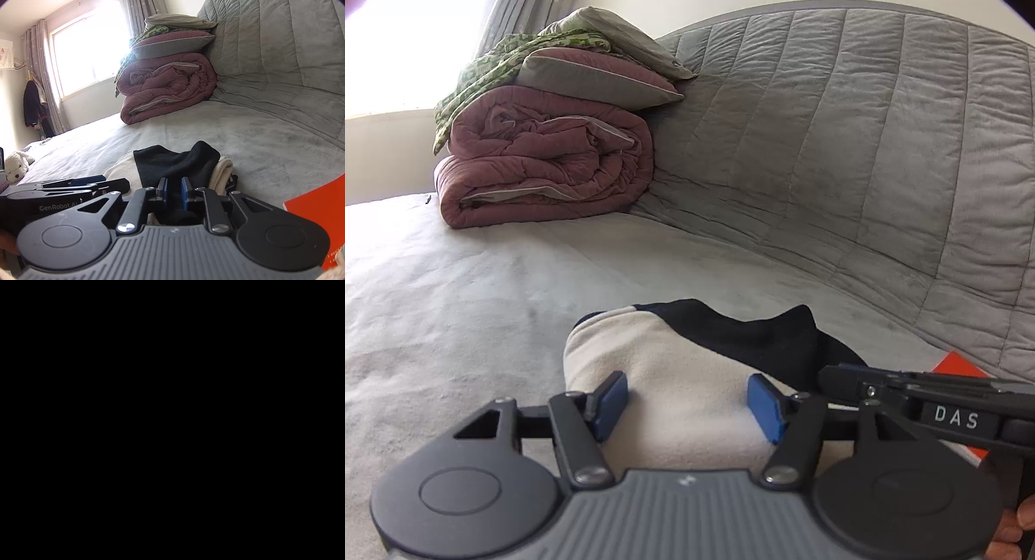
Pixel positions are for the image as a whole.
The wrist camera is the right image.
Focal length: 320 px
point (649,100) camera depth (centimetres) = 73.0
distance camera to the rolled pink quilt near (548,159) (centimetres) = 62.6
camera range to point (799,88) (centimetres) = 54.0
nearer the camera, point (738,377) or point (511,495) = point (511,495)
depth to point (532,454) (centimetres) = 13.0
